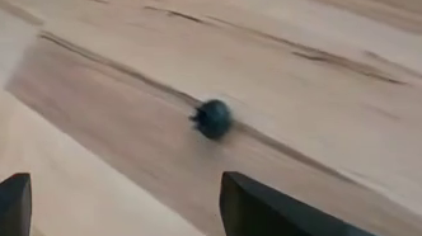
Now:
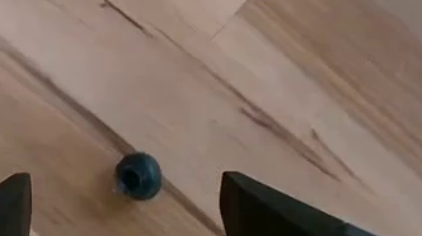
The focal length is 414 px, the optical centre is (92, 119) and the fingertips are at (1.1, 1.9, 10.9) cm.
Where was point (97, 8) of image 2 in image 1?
[165, 18]
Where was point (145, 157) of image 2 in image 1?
[215, 104]
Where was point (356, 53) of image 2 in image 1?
out of view
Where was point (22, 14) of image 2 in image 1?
[116, 38]
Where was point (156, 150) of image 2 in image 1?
[227, 101]
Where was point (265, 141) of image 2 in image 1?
[322, 71]
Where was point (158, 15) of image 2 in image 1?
[212, 10]
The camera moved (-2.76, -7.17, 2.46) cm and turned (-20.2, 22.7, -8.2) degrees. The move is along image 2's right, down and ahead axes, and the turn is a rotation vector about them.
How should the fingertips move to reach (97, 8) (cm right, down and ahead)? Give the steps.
In image 1: (165, 18)
Lens distortion: small
Without the rotation = (165, 18) rotated by (20.2, -22.7, 8.2) degrees = (24, -159)
Parallax in y = -159 - 8 = -167 px
Pixels from centre = -159 - 119 = -278 px
Depth = (focal length * move down - pixels from centre * move ahead) / parallax = (414 * (-7.17) - (-278) * 2.46) / (-167) = (-2968.38 - (-683.88)) / (-167) = -2284.5 / (-167) = 13.7 cm
Right of the camera = (x - centre x) * depth / focal length = (97 - 92) * 13.7 / 414 = 0.2 cm
Down from the camera = (y - centre y) * depth / focal length = (8 - 119) * 13.7 / 414 = -3.7 cm
Offset = (right, down, depth) - fingertips = (0.2, -3.7, 13.7) - (1.1, 1.9, 10.9) = (-0.9, -5.6, 2.8) cm
Would the fingertips close on that exact spot? no
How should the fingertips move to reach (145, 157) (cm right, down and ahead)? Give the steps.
In image 1: (215, 104)
Lens distortion: small
Without the rotation = (215, 104) rotated by (20.2, -22.7, 8.2) degrees = (61, -41)
Parallax in y = -41 - 157 = -198 px
Pixels from centre = -41 - 119 = -160 px
Depth = (focal length * move down - pixels from centre * move ahead) / parallax = (414 * (-7.17) - (-160) * 2.46) / (-198) = (-2968.38 - (-393.6)) / (-198) = -2574.78 / (-198) = 13.0 cm
Right of the camera = (x - centre x) * depth / focal length = (145 - 92) * 13.0 / 414 = 1.7 cm
Down from the camera = (y - centre y) * depth / focal length = (157 - 119) * 13.0 / 414 = 1.2 cm
Offset = (right, down, depth) - fingertips = (1.7, 1.2, 13.0) - (1.1, 1.9, 10.9) = (0.6, -0.7, 2.1) cm
Would the fingertips close on that exact spot? no
